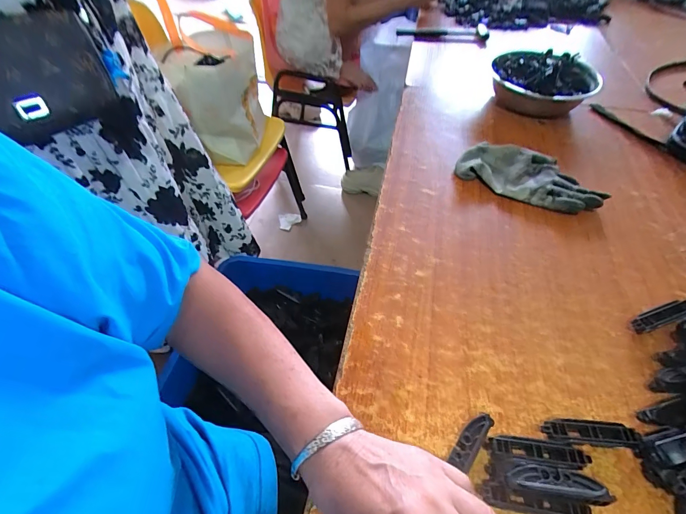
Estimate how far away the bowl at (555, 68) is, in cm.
70.4
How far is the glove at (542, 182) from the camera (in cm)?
54.8
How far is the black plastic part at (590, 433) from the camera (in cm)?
31.6
